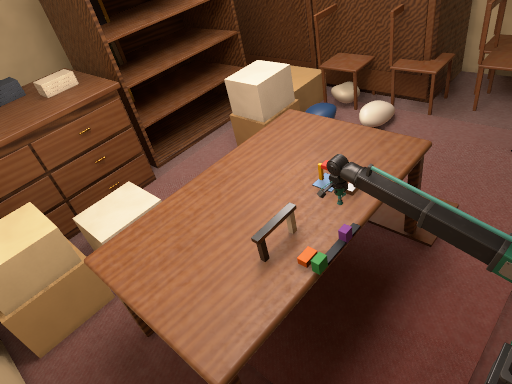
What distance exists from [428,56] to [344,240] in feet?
8.775

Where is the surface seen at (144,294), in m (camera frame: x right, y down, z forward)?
(-0.485, 0.446, 1.630)

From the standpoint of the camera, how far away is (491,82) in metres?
3.638

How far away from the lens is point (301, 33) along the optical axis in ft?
14.068

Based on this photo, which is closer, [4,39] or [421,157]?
[421,157]

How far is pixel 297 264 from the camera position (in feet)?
5.242

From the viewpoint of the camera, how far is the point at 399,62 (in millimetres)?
3608

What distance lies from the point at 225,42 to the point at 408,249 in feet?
9.935

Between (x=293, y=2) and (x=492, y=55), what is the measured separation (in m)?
2.060

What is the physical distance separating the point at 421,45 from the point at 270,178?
2360 mm

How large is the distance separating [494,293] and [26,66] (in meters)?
4.574

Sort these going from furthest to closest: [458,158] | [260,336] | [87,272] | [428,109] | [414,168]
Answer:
[428,109]
[458,158]
[87,272]
[414,168]
[260,336]

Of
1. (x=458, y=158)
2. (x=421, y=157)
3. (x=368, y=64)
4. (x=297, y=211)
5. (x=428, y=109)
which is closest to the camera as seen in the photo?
(x=297, y=211)

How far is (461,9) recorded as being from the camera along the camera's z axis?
141.60 inches

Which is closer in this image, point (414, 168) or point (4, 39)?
point (414, 168)

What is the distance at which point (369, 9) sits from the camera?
359.9 centimetres

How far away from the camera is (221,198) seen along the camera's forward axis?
2.051m

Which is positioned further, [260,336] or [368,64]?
[368,64]

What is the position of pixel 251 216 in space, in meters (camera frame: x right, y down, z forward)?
(-0.023, 0.124, 1.890)

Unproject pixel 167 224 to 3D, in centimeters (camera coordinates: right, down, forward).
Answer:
(-46.5, 17.1, 196.7)

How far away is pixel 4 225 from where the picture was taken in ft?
7.495

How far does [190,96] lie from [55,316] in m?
2.422

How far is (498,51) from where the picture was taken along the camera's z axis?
133.44 inches
